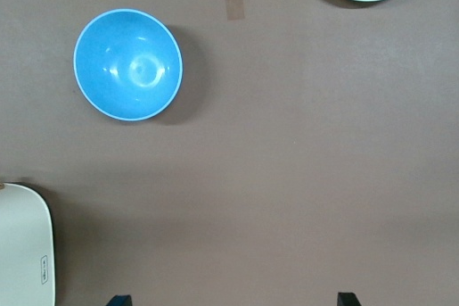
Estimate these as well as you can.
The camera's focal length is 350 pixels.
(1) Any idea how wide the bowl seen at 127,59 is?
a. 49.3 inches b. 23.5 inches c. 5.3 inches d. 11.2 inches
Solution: c
